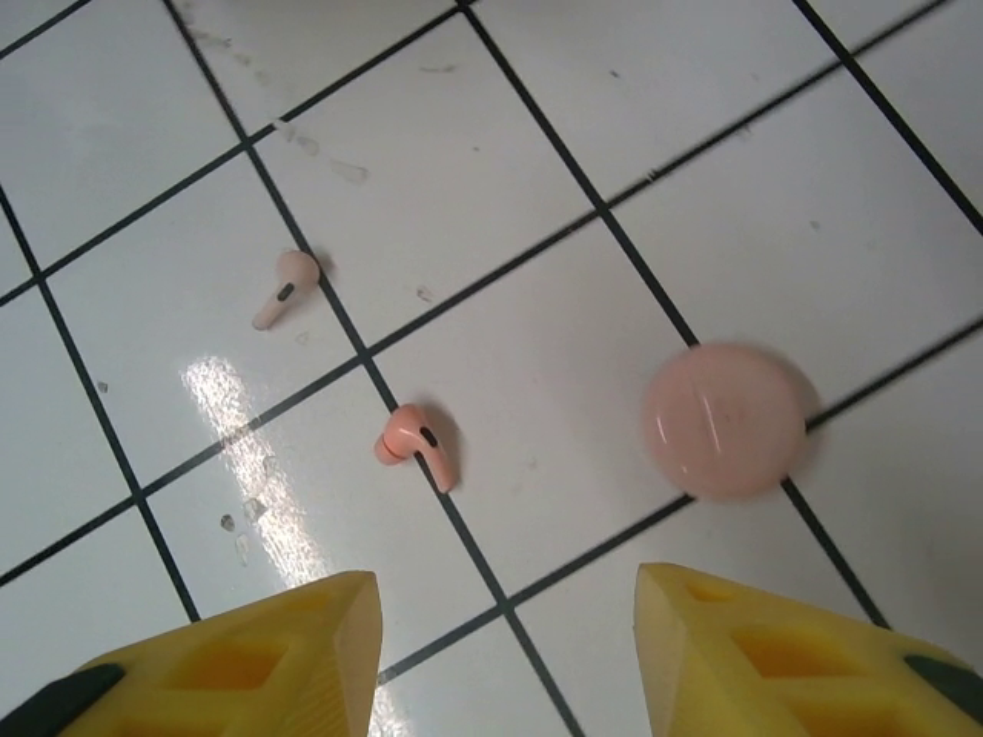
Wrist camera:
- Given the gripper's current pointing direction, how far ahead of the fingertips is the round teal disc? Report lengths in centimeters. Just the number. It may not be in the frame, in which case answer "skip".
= skip
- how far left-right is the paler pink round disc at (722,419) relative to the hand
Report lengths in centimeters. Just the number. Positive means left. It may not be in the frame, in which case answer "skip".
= -7
